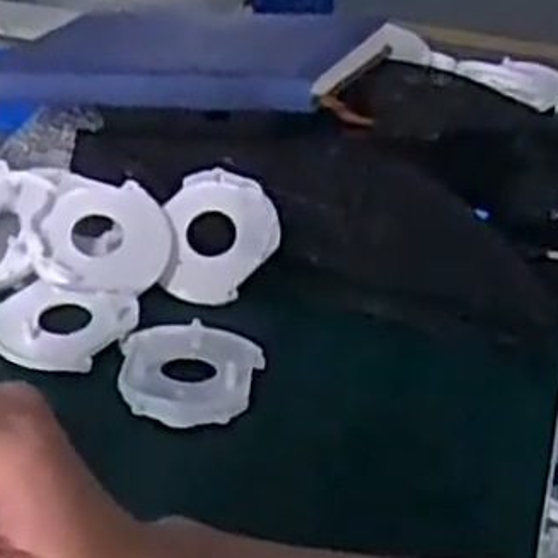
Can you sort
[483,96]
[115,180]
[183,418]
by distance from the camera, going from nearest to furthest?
[183,418] < [115,180] < [483,96]

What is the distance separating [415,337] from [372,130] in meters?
0.113

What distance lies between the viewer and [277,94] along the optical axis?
1.730ft

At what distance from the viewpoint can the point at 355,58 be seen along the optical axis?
60.9cm

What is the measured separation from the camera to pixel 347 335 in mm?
520

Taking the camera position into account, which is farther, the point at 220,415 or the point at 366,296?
the point at 366,296

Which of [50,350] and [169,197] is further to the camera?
[169,197]

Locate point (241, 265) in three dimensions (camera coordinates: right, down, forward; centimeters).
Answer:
(-1.9, -0.7, 54.0)

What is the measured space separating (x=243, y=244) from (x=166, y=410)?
12.0 centimetres

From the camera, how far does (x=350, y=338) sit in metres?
0.520

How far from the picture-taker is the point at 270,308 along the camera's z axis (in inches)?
20.44

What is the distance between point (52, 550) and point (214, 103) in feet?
1.057

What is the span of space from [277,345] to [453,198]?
13.0cm

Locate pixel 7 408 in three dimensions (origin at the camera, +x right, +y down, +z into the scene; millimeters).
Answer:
(-70, 33, 270)

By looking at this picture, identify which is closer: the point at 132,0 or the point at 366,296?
the point at 366,296

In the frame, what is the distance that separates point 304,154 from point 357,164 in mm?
28

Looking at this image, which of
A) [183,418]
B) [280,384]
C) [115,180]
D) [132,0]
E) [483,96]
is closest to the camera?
[183,418]

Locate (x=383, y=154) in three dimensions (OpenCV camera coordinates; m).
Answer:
(0.054, -0.065, 0.555)

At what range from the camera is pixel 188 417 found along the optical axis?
45.5cm

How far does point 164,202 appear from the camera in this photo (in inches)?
21.36

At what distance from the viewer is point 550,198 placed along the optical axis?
585 mm

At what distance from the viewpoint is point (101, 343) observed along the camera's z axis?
1.609ft

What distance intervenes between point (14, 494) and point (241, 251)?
293 millimetres
